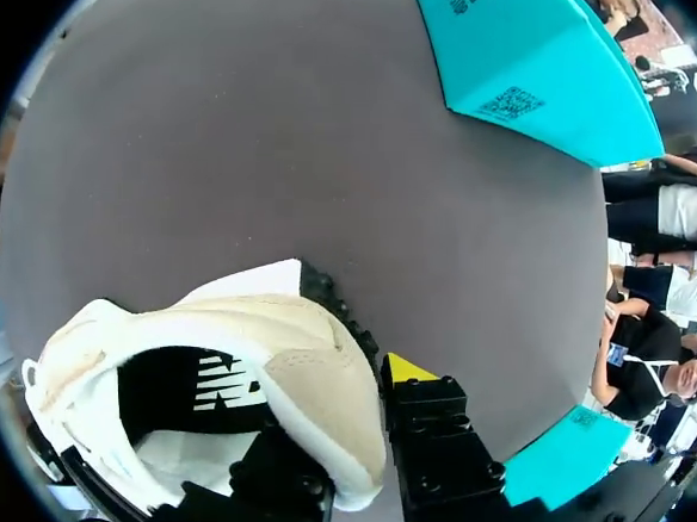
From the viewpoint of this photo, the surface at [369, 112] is 15.5 centimeters away.
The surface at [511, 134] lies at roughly 18.2 centimeters from the camera.
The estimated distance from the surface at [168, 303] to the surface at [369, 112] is 18.8 centimeters.
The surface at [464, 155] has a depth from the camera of 17.1 centimeters.
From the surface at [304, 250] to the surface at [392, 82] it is 14.4 centimeters.
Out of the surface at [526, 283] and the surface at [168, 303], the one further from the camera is the surface at [526, 283].
